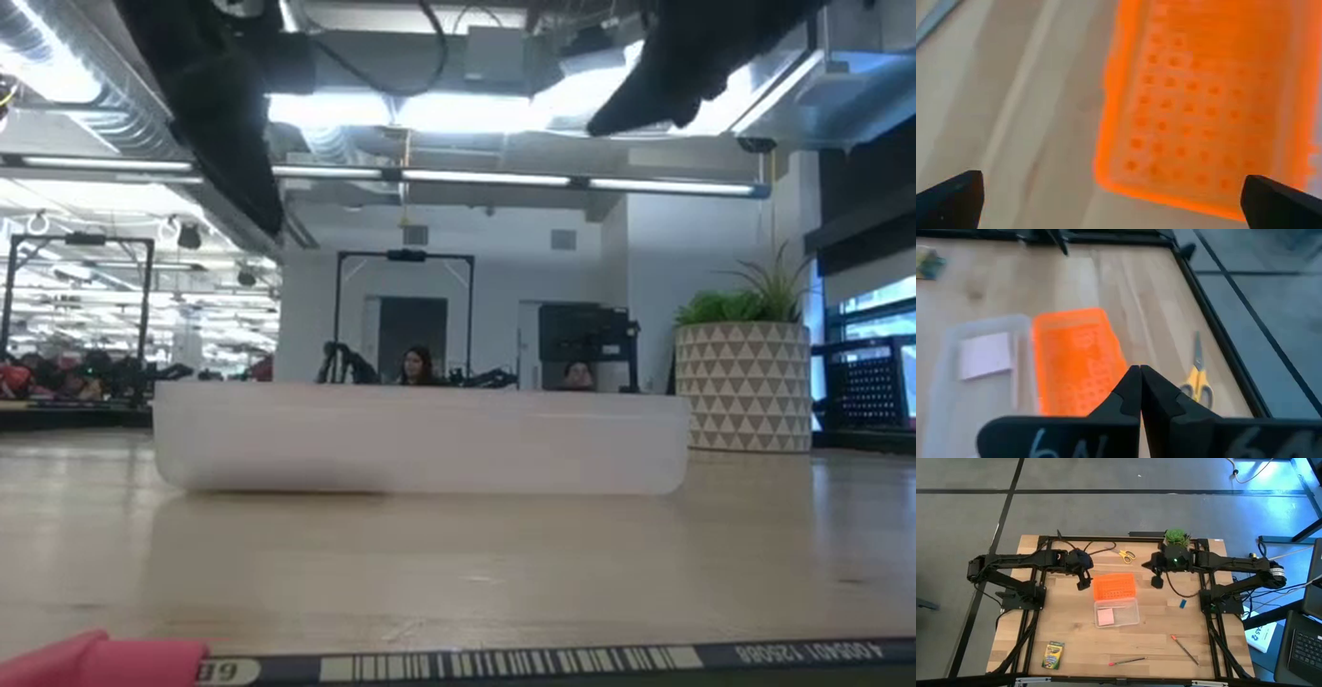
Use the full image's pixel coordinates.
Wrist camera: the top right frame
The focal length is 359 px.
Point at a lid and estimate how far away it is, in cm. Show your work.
Pixel: (1223, 82)
Edges: (1109, 52), (1318, 78)
Size in the image = √((1318 - 1109)² + (78 - 52)²) = 211 px
Actual size ≈ 14.3 cm
Depth = focal length · actual size / size in the image = 359 · 14.3 / 211 = 24.3 cm
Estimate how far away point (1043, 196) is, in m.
0.280
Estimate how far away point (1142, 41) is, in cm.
28.4
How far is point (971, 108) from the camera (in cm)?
30.5
